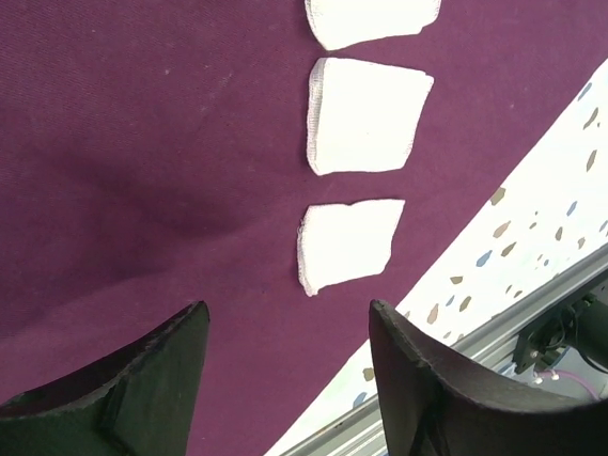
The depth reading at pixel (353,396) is 12.1 inches.
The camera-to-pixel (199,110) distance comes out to 6.0 inches.
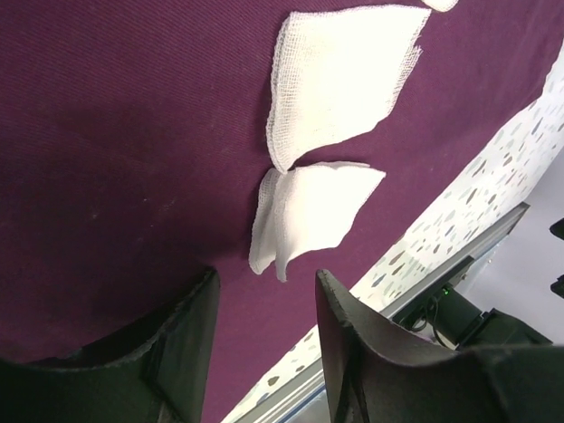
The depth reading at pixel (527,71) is 9.4 inches.
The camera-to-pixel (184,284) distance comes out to 5.5 inches.
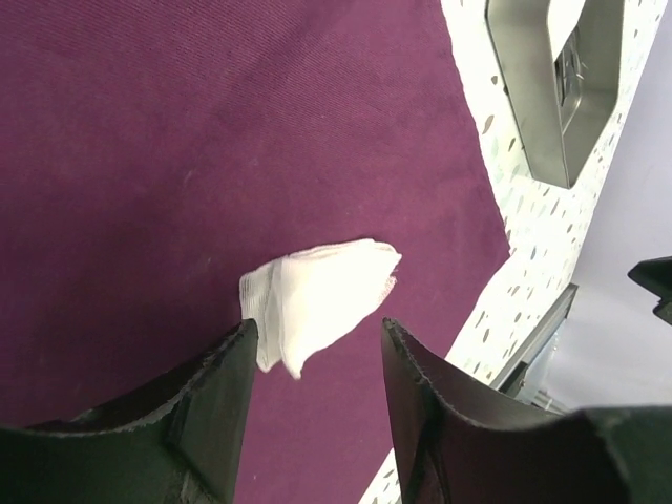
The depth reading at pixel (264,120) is 5.0 inches.
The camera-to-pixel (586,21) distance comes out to 10.9 inches.
